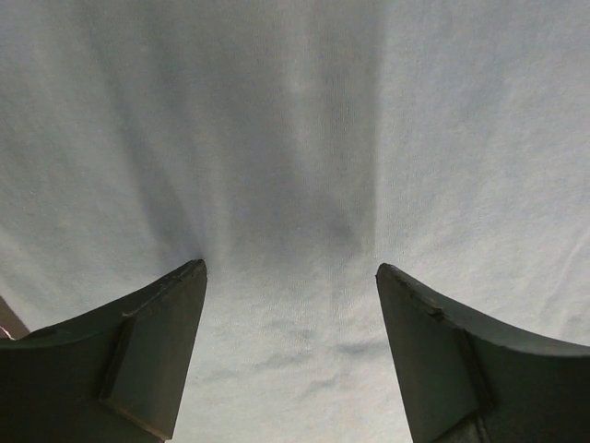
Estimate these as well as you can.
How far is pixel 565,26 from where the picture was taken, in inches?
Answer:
4.9 in
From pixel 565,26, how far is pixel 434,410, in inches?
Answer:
5.3 in
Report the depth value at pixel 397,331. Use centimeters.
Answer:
12.1 cm
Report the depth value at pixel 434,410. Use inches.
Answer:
3.5 in
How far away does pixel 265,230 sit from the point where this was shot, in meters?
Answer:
0.150 m
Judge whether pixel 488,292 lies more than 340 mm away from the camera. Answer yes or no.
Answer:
no
